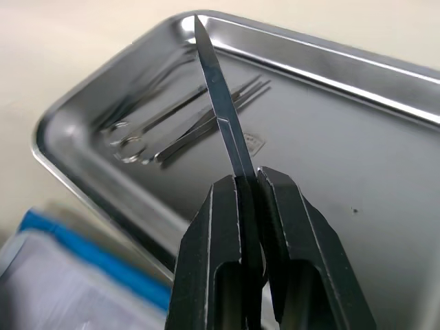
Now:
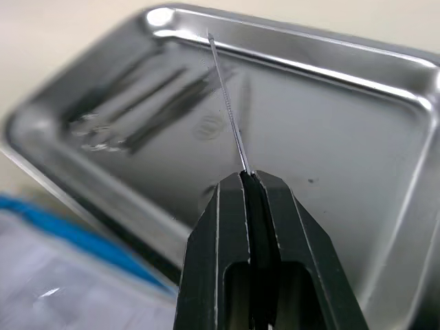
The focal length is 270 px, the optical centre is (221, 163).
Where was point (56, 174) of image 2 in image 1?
[87, 185]
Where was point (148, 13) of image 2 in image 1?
[184, 18]
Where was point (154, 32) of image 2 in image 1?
[187, 39]
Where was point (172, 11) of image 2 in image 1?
[207, 18]
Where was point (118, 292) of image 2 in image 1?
[156, 316]
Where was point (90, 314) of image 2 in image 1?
out of view
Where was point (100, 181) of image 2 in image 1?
[133, 195]
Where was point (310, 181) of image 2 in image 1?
[354, 211]
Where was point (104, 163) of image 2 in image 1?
[136, 176]
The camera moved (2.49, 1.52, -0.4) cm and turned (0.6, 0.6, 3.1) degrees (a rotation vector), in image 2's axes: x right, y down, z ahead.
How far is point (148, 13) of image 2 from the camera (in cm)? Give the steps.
In image 1: (184, 18)
Lens distortion: small
With the camera's turn undone = (184, 18) rotated by (-0.6, -0.6, -3.1) degrees = (174, 24)
Parallax in x = 174 - 148 = 26 px
Pixels from centre = 174 - 221 = -47 px
Depth = (focal length · move right - pixels from centre · move ahead) / parallax = (270 · 2.49 - (-47) · (-0.4)) / 26 = (672.3 - 18.8) / 26 = 653.5 / 26 = 25.1 cm
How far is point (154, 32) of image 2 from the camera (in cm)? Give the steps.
In image 1: (187, 39)
Lens distortion: small
With the camera's turn undone = (187, 39) rotated by (-0.6, -0.6, -3.1) degrees = (178, 44)
Parallax in x = 178 - 154 = 24 px
Pixels from centre = 178 - 221 = -43 px
Depth = (focal length · move right - pixels from centre · move ahead) / parallax = (270 · 2.49 - (-43) · (-0.4)) / 24 = (672.3 - 17.2) / 24 = 655.1 / 24 = 27.3 cm
